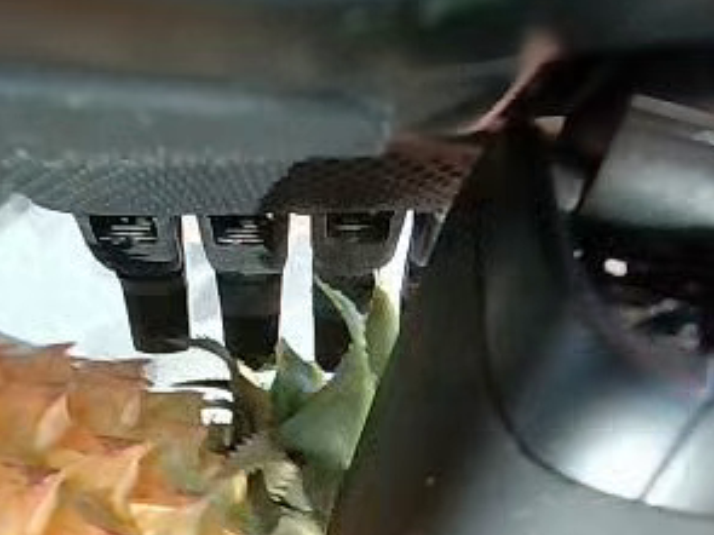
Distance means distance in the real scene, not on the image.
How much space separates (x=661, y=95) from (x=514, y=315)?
19 millimetres

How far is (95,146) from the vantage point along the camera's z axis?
0.067 metres

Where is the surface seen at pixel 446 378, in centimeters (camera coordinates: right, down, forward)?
(0.8, 1.0, 6.2)

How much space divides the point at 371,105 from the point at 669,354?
30 mm

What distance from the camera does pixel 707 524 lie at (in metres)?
0.056

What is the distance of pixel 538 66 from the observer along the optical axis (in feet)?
0.198

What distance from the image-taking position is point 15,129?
0.203 feet

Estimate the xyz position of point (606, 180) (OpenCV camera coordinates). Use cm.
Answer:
(1.9, -0.6, 6.0)

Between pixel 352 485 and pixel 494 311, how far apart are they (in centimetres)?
3.1

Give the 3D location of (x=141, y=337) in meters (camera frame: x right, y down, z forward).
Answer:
(-0.046, 0.015, 0.151)

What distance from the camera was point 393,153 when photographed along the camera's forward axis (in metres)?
0.091

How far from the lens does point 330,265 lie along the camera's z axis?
0.466ft

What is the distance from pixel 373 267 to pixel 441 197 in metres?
0.045

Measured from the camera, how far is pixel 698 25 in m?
0.056

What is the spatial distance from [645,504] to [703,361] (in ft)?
0.039

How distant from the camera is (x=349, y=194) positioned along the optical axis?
10.1 centimetres

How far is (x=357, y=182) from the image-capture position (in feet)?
0.321
